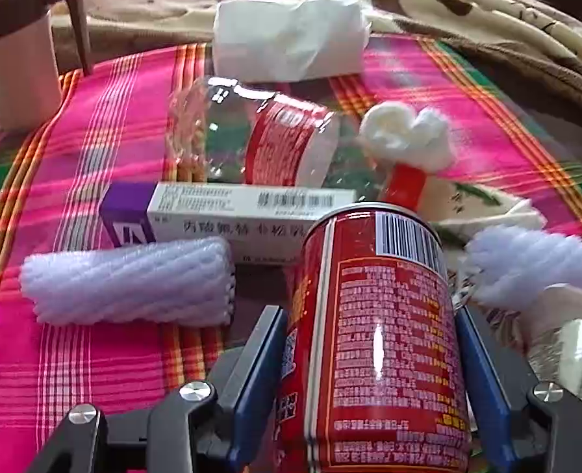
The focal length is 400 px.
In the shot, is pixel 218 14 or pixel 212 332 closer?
pixel 212 332

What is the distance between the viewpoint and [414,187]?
19.7cm

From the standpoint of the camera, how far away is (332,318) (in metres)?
0.095

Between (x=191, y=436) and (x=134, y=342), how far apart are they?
0.125m

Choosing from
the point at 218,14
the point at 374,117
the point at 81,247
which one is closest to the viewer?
the point at 374,117

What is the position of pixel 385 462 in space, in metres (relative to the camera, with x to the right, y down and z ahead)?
(0.017, 0.045, 0.069)

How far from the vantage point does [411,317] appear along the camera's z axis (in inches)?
3.61

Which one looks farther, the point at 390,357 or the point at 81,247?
the point at 81,247

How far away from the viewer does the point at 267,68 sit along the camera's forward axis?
0.307m

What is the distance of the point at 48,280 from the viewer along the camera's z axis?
0.170m

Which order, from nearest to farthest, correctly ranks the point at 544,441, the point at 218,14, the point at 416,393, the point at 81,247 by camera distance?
the point at 544,441
the point at 416,393
the point at 81,247
the point at 218,14

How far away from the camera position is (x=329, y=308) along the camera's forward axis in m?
0.098

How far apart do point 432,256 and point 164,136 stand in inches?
9.31

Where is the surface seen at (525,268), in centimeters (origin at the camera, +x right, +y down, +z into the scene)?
(9.0, 1.3, 13.6)

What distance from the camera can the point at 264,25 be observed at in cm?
30.5

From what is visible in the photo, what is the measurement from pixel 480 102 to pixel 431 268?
0.288 meters

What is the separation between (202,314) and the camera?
0.178 metres

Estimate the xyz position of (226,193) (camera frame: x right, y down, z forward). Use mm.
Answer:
(-32, -20, 194)

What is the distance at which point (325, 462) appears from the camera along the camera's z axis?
0.073m

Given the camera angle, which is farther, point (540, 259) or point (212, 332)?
point (212, 332)

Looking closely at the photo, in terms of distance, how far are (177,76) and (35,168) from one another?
155mm

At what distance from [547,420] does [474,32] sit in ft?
2.394

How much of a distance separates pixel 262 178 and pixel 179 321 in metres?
0.083
